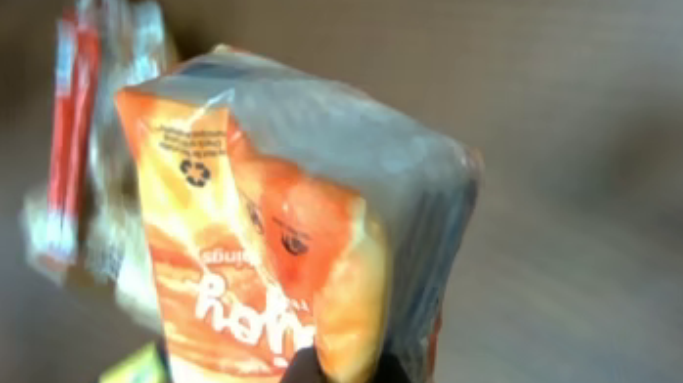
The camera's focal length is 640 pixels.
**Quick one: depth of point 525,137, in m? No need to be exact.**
approximately 0.28 metres

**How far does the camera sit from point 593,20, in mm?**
approximately 261 millimetres

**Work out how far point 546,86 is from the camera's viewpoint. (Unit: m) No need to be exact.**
approximately 0.28 metres

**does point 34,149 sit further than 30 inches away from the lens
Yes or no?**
no

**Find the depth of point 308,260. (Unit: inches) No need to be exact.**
approximately 3 inches

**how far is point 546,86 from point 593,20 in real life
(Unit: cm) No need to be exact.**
approximately 3 centimetres

